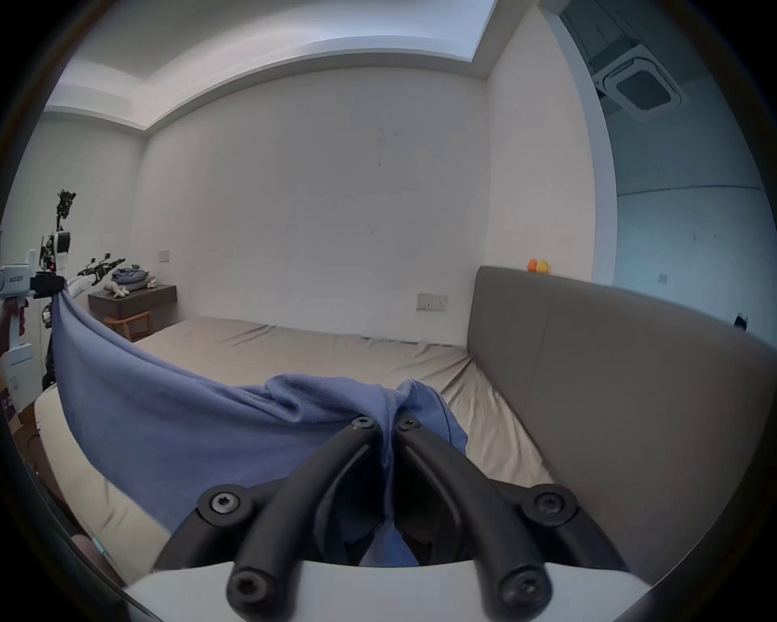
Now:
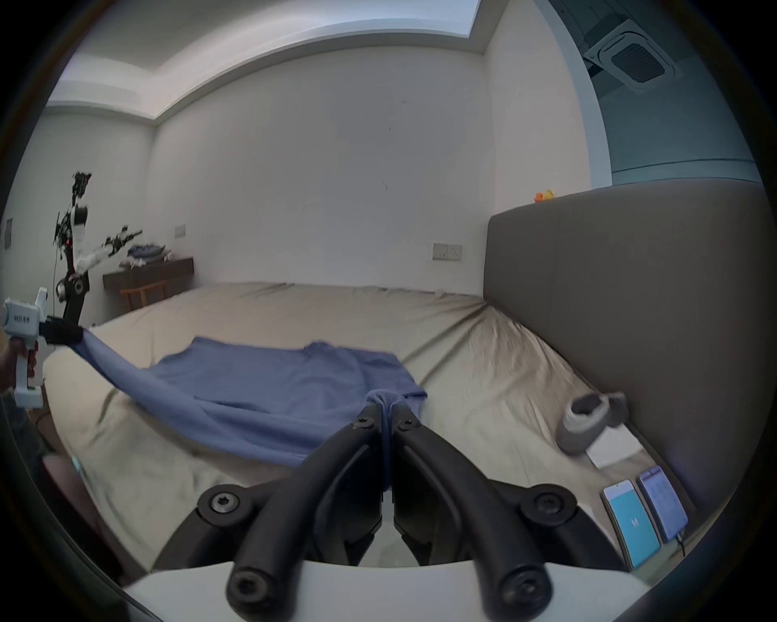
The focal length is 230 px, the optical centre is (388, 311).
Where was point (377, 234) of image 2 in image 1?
[360, 281]
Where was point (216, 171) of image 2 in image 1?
[200, 198]
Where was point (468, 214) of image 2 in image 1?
[456, 263]
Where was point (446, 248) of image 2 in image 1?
[431, 298]
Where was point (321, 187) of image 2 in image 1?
[304, 227]
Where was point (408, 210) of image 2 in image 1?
[394, 257]
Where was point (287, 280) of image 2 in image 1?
[269, 321]
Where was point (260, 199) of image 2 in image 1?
[242, 233]
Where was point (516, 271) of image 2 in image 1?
[500, 338]
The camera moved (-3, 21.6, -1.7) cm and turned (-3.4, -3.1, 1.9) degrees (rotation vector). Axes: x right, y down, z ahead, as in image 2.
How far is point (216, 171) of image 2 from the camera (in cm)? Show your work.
Same point in image 1: (200, 198)
Lens distortion: too large to triangulate
Depth by eye ≈ 122.3 cm
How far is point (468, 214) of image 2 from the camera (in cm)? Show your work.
Same point in image 1: (456, 263)
Lens distortion: too large to triangulate
Depth by eye ≈ 124.7 cm
